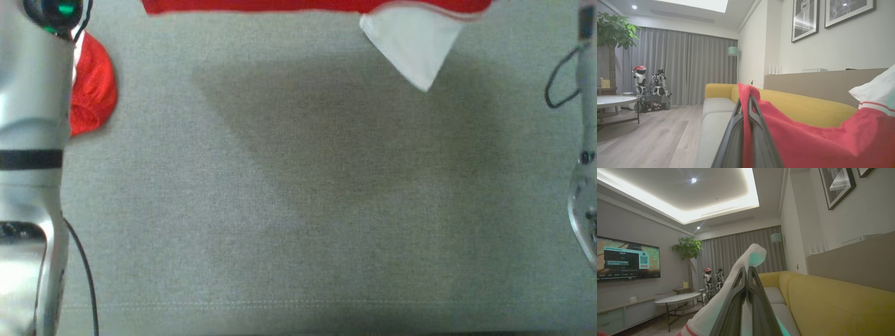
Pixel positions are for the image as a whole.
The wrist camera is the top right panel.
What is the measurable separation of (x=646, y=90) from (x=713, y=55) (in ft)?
6.518

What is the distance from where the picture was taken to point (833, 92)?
818 millimetres

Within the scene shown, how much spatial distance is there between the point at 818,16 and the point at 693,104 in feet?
11.318

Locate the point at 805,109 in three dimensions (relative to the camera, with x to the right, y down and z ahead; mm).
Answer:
(367, 130, 704)

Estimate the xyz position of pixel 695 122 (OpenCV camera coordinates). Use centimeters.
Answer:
(-90.7, 60.0, 202.1)

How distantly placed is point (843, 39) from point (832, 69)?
278 mm

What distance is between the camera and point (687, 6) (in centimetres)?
252.5

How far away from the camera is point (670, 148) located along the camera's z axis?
121.1 centimetres

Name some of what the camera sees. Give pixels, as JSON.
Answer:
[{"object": "garment", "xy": [806, 140]}, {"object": "round table", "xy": [613, 100]}]

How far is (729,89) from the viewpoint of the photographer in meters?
2.762

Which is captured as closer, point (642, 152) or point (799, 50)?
point (642, 152)

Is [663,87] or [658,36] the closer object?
[663,87]

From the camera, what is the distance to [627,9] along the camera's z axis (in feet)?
8.471

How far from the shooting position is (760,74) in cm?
201.1

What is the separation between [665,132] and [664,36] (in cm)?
279.3

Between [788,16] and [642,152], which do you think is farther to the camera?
[788,16]

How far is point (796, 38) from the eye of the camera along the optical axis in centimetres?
153.6

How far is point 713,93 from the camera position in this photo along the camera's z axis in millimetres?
2745
